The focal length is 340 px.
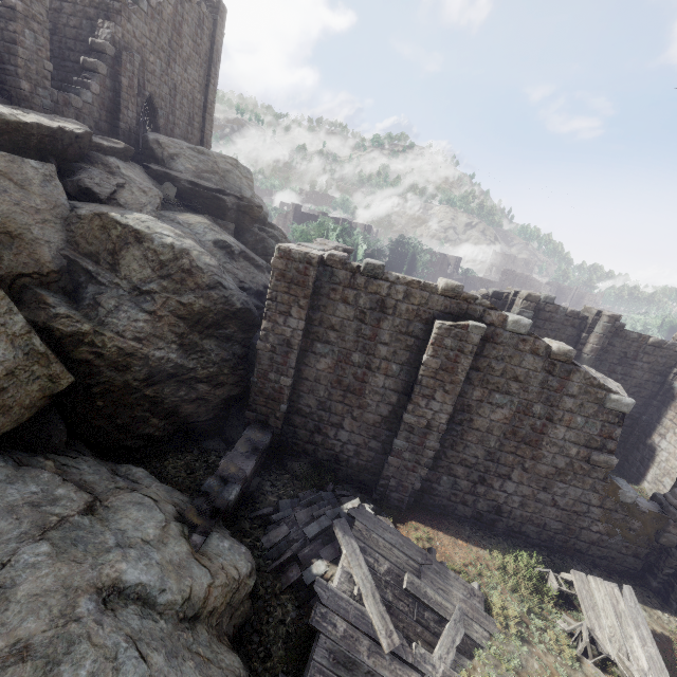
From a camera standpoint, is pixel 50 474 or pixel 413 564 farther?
pixel 413 564

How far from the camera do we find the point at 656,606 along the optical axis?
34.2 feet

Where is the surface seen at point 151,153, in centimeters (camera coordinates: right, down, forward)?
(-993, -982, 1800)

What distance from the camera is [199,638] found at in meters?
5.73

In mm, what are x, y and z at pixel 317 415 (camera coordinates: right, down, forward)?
(-704, 2618, 11555)

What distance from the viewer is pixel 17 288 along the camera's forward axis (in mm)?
8305

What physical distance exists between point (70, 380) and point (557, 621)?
552 inches

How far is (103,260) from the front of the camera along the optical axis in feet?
32.2

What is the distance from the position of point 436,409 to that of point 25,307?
441 inches

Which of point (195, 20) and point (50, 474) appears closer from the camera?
point (50, 474)

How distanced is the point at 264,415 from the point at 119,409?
4.29 m

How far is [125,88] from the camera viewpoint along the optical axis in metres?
17.0

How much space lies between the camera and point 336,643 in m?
6.43

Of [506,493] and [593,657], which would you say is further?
[506,493]

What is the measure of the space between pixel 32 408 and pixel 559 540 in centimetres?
1578

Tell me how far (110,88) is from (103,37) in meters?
1.99

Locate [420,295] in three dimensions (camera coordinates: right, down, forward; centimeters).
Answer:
(239, -125, 985)

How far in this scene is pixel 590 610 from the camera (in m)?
8.93

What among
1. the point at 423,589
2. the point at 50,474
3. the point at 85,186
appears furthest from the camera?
the point at 85,186

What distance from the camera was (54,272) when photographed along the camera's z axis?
356 inches

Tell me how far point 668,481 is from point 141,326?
24138mm

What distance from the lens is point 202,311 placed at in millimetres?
10469

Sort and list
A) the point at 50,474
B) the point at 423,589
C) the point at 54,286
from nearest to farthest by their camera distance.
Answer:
the point at 50,474
the point at 423,589
the point at 54,286
